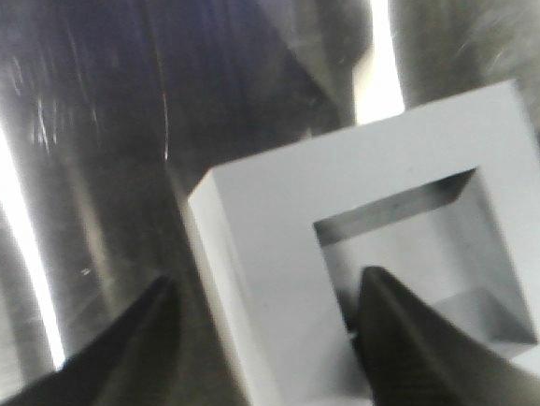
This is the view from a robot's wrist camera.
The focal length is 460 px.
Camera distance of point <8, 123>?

Approximately 17.5 cm

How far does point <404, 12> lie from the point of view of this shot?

Approximately 21.7 cm

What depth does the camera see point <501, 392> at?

Approximately 6.8 cm

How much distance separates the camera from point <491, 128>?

Approximately 12.9 cm

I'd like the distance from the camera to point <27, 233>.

Approximately 17.3 cm

